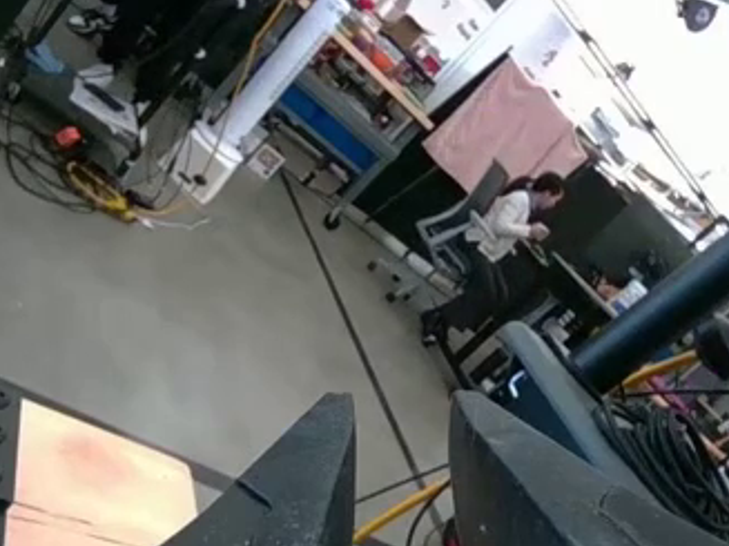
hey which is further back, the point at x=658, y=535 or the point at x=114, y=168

the point at x=114, y=168

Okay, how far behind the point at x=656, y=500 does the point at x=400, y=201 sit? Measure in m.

4.76 m

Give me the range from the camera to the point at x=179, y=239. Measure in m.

2.83 m

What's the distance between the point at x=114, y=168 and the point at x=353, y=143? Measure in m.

2.08 m

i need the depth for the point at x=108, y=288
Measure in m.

2.16 m

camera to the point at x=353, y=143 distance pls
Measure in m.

4.59 m

